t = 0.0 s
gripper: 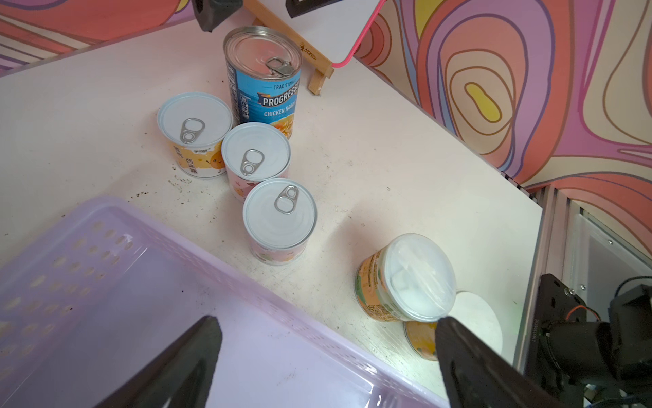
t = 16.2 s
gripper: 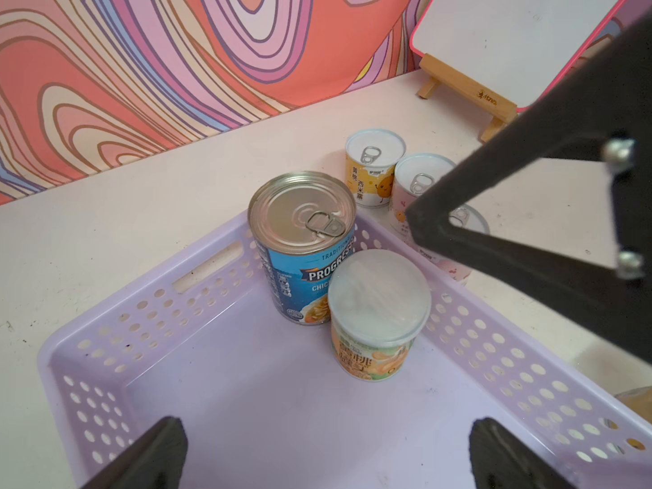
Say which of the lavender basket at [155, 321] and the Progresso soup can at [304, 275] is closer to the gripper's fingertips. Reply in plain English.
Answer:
Should be the Progresso soup can.
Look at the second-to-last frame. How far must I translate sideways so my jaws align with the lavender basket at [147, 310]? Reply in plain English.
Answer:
17.1 centimeters left, roughly.
